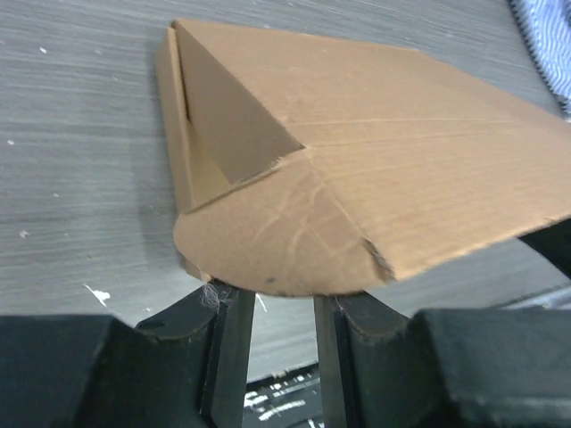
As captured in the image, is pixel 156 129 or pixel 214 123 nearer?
pixel 214 123

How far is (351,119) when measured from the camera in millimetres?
170

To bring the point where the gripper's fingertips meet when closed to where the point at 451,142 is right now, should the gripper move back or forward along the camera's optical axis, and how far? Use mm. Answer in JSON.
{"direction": "forward", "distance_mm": 27}

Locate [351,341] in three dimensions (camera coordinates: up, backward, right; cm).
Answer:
(-2.5, -7.0, 1.3)

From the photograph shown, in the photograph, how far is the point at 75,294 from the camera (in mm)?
260

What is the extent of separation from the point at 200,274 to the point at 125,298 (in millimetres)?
61

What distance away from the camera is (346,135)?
15.6cm

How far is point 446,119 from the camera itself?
7.92 inches

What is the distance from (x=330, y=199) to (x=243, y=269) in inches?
1.47

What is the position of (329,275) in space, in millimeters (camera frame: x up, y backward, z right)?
(-17, -101, 13)

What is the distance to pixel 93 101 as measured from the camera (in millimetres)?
270

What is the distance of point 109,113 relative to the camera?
0.904ft

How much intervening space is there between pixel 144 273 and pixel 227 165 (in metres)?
0.14

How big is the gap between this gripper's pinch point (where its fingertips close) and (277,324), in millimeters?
211

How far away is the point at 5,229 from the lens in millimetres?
242

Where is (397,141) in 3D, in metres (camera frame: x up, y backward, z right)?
(0.035, -0.163, 0.052)

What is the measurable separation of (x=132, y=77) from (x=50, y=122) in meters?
0.07

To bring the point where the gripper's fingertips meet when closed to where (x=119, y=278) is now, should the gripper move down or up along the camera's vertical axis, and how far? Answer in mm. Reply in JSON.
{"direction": "down", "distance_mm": 33}

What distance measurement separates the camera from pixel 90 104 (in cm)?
26.9

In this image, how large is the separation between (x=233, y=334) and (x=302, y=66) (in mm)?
178

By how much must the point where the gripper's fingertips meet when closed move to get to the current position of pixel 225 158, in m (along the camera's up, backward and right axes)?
(0.051, -0.060, -0.034)

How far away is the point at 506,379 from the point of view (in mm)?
31

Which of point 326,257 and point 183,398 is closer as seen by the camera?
point 183,398

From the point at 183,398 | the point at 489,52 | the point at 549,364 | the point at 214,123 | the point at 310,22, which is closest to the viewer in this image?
the point at 549,364

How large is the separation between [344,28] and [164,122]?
0.24 m

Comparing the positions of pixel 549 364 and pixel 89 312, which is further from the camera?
pixel 89 312

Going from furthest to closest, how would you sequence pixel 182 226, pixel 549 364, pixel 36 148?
pixel 36 148 → pixel 182 226 → pixel 549 364
